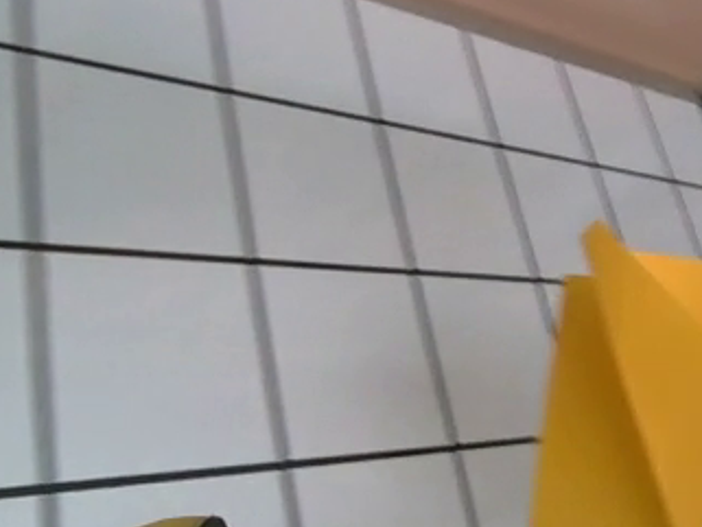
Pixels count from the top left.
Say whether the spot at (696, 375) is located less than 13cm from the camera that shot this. no
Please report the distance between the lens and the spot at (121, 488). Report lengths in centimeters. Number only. 35.0
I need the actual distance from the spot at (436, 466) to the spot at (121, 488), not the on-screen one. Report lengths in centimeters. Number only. 15.8
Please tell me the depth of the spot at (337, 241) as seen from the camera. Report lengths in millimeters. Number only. 464
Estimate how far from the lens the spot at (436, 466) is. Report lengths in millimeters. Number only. 436
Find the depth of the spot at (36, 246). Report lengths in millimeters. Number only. 375
